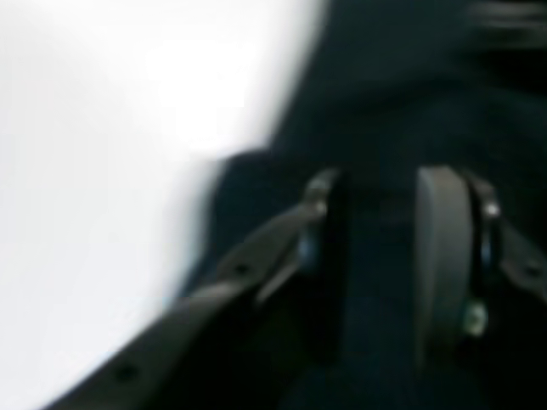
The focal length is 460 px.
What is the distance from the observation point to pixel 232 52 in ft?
0.856

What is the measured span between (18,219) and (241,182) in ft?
0.341

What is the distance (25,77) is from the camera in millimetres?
276

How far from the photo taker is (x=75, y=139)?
0.848 ft

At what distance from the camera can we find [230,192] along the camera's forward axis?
0.233 metres

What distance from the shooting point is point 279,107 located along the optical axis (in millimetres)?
244

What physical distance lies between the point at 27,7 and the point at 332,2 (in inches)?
6.44

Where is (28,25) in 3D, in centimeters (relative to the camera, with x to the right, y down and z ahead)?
(-12.5, -9.4, 28.7)

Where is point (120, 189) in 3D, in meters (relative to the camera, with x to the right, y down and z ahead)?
(-0.070, -0.007, 0.245)

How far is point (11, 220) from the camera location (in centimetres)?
25.0

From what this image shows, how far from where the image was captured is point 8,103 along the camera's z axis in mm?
272

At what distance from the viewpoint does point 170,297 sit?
0.726ft

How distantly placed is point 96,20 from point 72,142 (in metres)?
0.071

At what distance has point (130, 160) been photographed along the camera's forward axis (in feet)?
0.819

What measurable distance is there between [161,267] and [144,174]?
4.8 cm

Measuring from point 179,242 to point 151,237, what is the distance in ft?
0.044

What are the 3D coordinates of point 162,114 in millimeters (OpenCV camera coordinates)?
(-53, -45, 255)

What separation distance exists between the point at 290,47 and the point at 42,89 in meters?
0.127
